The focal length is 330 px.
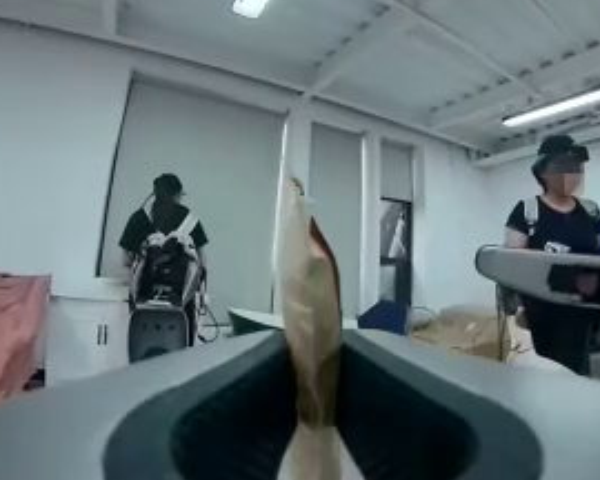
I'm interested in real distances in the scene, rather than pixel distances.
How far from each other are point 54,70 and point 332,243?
10.029 ft

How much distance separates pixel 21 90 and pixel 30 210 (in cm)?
97.7

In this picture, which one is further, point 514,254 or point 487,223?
point 487,223

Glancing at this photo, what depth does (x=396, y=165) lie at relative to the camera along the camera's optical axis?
4015mm

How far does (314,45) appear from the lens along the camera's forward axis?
2605 millimetres

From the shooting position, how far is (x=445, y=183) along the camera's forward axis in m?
4.272

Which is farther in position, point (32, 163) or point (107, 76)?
point (107, 76)

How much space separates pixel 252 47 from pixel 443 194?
3057mm

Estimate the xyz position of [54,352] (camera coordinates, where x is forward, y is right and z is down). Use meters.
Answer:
(1.808, -1.466, 0.743)

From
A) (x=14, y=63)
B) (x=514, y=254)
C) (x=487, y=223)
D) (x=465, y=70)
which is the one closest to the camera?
(x=514, y=254)

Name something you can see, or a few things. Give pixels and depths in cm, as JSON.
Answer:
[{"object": "tan strip", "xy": [310, 350], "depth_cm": 10.2}]

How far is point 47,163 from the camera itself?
87.17 inches

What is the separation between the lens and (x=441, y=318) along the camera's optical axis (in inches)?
117.16

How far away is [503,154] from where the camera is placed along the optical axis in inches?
163.02

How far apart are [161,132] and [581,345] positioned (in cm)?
308.6

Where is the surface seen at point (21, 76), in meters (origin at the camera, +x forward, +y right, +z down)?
(2.036, -2.292, -1.190)

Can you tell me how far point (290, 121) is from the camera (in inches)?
129.16

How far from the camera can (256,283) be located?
322.9 cm
